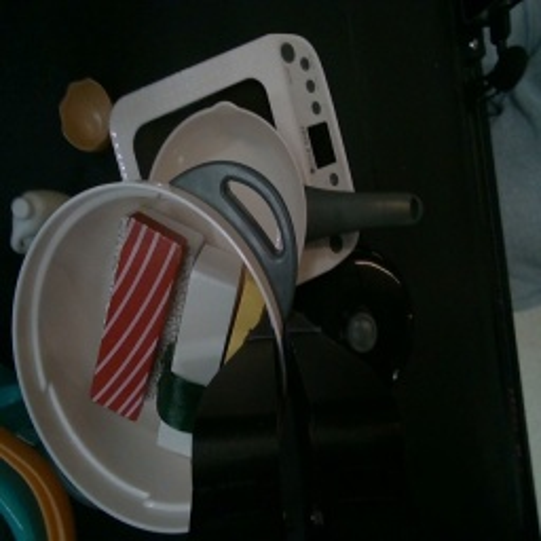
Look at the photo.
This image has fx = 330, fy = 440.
1. Which one is closer up, the spot at (451, 434) or the grey handle seen at (370, 210)?
the grey handle seen at (370, 210)
2. what is distance of the spot at (94, 180) to the camera
29.1 cm
3. What's the depth to the spot at (254, 51)?
27.1 cm
4. How far is the spot at (427, 366) from me, looking through this camera?
31.9 cm
5. Give the depth of the spot at (495, 385) relative to the camera.
32.3 cm
6. What's the range from the camera to the spot at (478, 43)?
30.7 cm
7. Camera distance of the spot at (119, 75)?
28.9 cm
